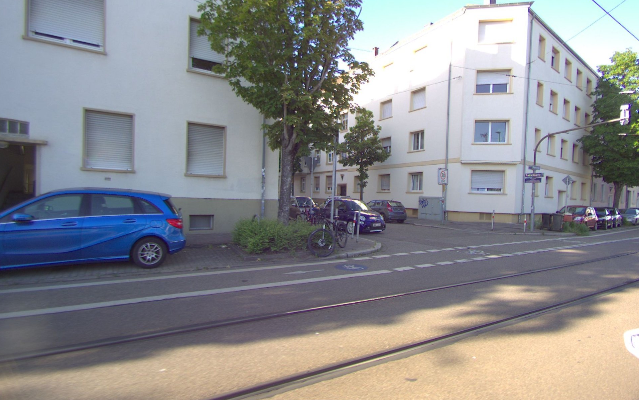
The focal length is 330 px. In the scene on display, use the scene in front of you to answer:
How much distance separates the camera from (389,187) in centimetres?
2848

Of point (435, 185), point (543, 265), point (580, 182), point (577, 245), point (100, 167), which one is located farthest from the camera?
point (580, 182)

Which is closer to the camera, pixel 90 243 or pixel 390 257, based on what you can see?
pixel 90 243

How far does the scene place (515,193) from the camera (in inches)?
869

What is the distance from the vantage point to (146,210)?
6912mm

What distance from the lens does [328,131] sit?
9.38 meters

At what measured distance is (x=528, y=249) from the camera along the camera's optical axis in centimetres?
994

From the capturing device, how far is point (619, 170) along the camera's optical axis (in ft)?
90.8

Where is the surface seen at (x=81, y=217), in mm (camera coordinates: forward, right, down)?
(6216, -4482, 321)

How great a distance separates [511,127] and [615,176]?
1422cm

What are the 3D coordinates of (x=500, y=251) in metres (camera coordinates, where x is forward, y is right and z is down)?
(9.40, 5.19, 1.41)

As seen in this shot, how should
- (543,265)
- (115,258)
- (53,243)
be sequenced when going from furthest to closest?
(543,265)
(115,258)
(53,243)

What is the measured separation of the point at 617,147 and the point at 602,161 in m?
2.34

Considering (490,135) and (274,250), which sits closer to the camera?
(274,250)

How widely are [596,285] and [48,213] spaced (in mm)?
10092

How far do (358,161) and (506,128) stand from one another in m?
11.2

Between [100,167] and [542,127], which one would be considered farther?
[542,127]

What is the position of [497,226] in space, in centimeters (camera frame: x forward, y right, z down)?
(1794, 977, 136)

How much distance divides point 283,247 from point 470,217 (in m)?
18.0

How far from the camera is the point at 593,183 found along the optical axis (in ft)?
116

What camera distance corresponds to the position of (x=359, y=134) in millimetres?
27746

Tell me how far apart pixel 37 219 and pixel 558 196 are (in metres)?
34.1

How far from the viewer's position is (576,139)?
28404 mm
